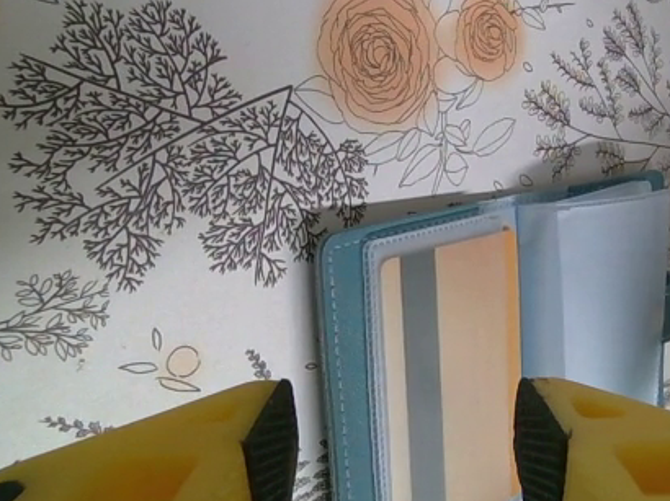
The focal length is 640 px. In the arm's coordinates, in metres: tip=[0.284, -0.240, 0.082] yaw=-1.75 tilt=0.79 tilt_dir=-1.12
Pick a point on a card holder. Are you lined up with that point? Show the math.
Card holder: at (435, 315)
Going straight down, the gripper lands at: (220, 321)
Offset right in the picture ~ 0.057 m
Offset up in the picture ~ -0.006 m
Picture right, in the arm's axes = (cos(yaw), sin(yaw)) = (cos(-1.75), sin(-1.75)) = (-0.178, -0.984)
Picture up, in the arm's axes = (-sin(yaw), cos(yaw)) = (0.984, -0.178)
Move = offset right * picture right + offset up * picture up = 0.057 * (-0.178, -0.984) + (-0.006) * (0.984, -0.178) = (-0.016, -0.055) m
Target = tip + move = (0.284, -0.240) + (-0.016, -0.055) = (0.268, -0.295) m
Length of the move = sqrt((-0.016)**2 + (-0.055)**2) = 0.057 m
Lined up (within 0.02 m)? 0.057 >= 0.02, so no
